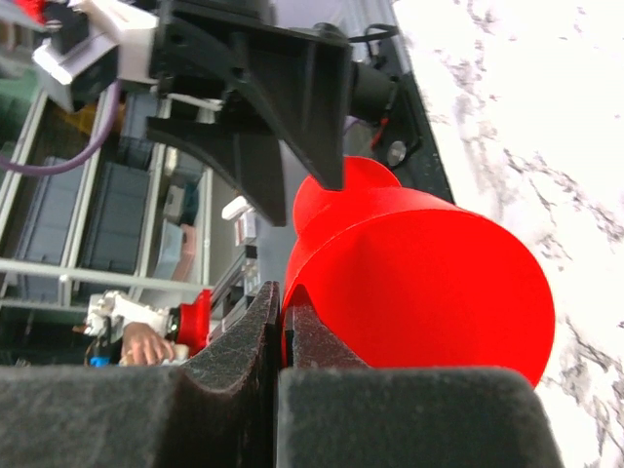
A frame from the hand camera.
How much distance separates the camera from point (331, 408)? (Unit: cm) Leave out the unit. 3.2
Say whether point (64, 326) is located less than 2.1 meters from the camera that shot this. Nope.
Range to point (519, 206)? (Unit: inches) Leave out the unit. 13.6
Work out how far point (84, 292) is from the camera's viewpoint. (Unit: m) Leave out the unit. 2.068
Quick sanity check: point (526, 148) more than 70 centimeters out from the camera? Nope.
